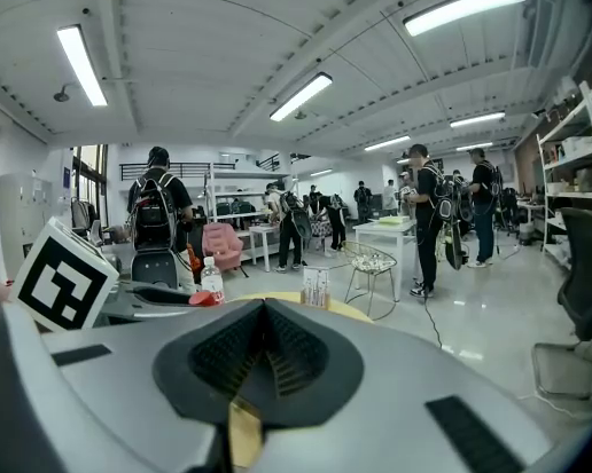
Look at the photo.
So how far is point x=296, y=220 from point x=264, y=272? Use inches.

40.9

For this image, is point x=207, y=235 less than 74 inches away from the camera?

nope

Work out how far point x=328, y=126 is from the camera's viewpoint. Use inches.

137.2

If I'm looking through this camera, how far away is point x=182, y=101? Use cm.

180.3

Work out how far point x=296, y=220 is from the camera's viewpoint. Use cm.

264.9

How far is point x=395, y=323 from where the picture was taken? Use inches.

57.7

